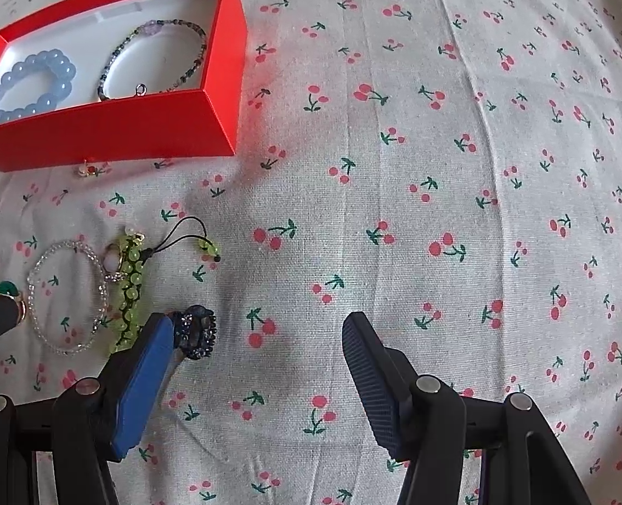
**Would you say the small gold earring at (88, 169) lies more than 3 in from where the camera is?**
yes

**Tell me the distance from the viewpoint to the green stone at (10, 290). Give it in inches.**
5.6

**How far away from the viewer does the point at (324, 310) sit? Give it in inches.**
5.7

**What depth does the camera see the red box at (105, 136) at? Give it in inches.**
5.2

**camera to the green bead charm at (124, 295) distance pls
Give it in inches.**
5.7

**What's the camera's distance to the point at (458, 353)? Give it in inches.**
5.6

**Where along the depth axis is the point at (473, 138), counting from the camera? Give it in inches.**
6.1

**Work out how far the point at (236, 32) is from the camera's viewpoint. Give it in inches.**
5.8

